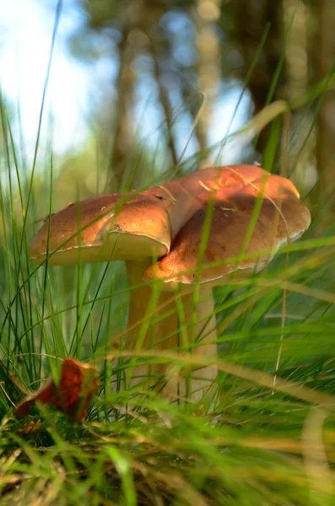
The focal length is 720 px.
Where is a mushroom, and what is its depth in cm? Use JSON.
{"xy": [180, 254], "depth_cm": 39.0}
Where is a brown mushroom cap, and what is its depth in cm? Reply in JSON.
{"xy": [120, 223], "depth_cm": 38.0}
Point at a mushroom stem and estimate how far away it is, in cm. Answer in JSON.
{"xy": [170, 336], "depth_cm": 42.9}
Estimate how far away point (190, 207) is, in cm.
41.8
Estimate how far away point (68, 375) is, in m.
0.311
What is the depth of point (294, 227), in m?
0.395
